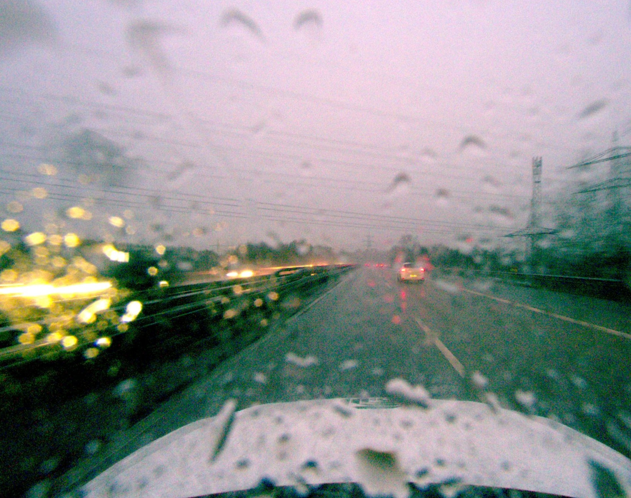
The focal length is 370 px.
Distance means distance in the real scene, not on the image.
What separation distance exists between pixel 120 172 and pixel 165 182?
20.6 inches

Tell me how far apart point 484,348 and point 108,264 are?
12.1 metres

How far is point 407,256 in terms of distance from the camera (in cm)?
2475

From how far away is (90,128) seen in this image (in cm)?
426

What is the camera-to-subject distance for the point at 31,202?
505 centimetres

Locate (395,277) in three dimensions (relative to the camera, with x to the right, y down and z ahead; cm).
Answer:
(560, 200, 2464)

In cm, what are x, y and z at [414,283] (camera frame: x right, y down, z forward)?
(684, 232, 2431)

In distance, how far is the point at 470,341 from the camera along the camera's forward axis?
6612 millimetres

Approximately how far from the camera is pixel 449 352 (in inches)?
232

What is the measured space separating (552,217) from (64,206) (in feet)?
95.6

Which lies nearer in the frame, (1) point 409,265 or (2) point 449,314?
(2) point 449,314

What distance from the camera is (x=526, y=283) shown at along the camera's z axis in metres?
20.9

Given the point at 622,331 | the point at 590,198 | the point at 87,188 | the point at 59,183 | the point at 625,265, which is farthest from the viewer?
the point at 590,198

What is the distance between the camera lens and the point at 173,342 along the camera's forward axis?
260 inches

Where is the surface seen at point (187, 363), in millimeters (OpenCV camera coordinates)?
(-1910, 1754, 5953)

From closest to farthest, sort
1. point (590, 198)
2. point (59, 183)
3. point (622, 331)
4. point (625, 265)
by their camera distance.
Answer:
point (59, 183), point (622, 331), point (625, 265), point (590, 198)

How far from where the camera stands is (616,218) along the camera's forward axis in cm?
2336

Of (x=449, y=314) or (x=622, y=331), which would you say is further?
(x=449, y=314)

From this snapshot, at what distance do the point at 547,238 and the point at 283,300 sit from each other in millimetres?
22125

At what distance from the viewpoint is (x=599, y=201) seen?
23318 millimetres

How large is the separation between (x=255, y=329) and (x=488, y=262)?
3236 centimetres

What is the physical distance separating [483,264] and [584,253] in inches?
455

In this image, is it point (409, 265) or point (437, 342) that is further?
point (409, 265)
